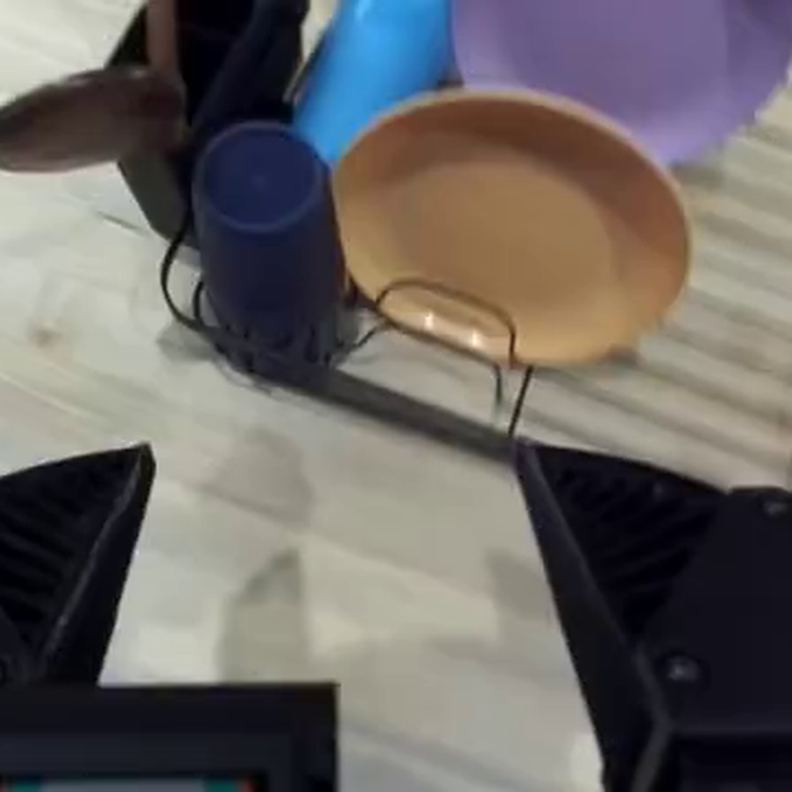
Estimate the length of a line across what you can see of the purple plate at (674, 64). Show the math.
Actual size ≈ 16.6 cm
Opposite edges: (465, 81), (784, 81)
Size in the image = 784 - 465 = 319 px
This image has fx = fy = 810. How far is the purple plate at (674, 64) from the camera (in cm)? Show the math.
Depth = focal length × actual size / size in the image = 810 × 16.6 / 319 = 42.2 cm
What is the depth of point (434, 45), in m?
0.445
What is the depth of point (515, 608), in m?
0.433
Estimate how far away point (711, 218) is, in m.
0.509
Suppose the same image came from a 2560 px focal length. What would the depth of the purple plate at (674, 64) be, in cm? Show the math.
Depth = focal length × actual size / size in the image = 2560 × 16.6 / 319 = 133.2 cm
